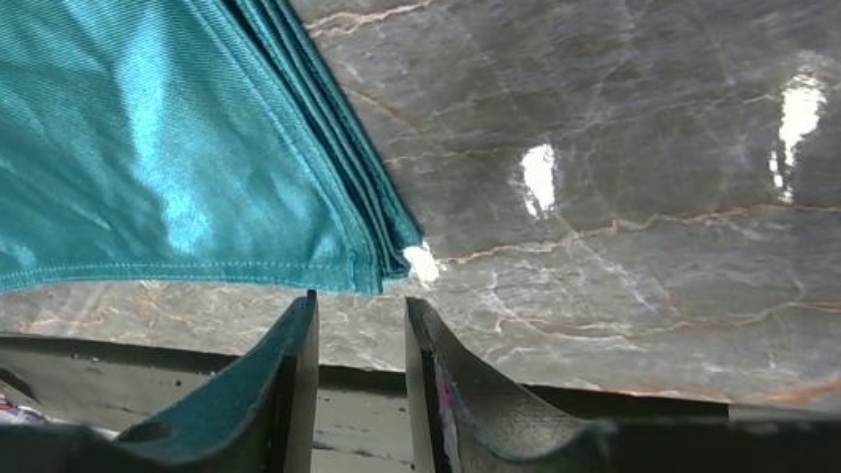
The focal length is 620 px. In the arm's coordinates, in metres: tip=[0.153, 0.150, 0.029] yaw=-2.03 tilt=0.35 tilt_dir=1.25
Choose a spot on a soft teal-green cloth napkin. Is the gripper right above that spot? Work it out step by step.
Soft teal-green cloth napkin: pixel (103, 97)
Going straight down, the gripper lands at: (384, 252)
Gap right in the picture ≈ -0.072 m
Gap up in the picture ≈ 0.031 m
Picture right, in the arm's axes = (cos(yaw), sin(yaw)) = (cos(-2.03), sin(-2.03)) = (-0.443, -0.896)
Picture up, in the arm's axes = (-sin(yaw), cos(yaw)) = (0.896, -0.443)
Move = gap right * picture right + gap up * picture up = -0.072 * (-0.443, -0.896) + 0.031 * (0.896, -0.443) = (0.060, 0.051) m
New position = tip + move = (0.153, 0.150) + (0.060, 0.051) = (0.213, 0.201) m
Distance to move = sqrt(0.060^2 + 0.051^2) = 0.079 m
Lined up (within 0.02 m)? 0.079 >= 0.02, so no
